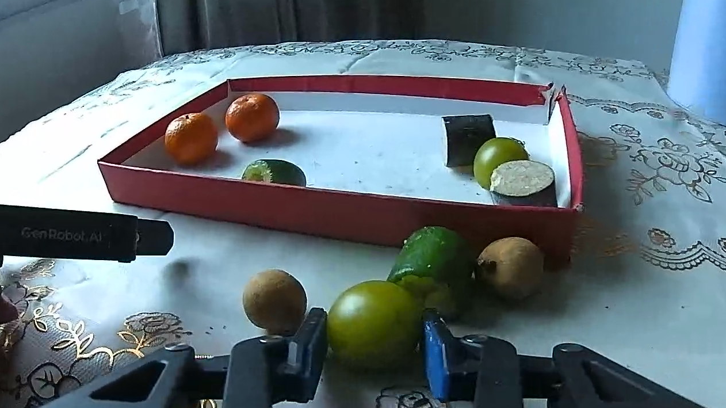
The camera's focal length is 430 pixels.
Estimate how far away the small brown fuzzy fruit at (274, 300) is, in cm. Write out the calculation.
Physical size ≈ 2.5 cm
Edges: (261, 327), (288, 273)
Size in pixels = √((288 - 261)² + (327 - 273)²) = 60 px
Depth = focal length × physical size / size in pixels = 430 × 2.5 / 60 = 17.9 cm
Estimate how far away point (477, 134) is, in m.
0.265
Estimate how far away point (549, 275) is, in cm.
19.6
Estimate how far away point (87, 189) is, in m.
0.303
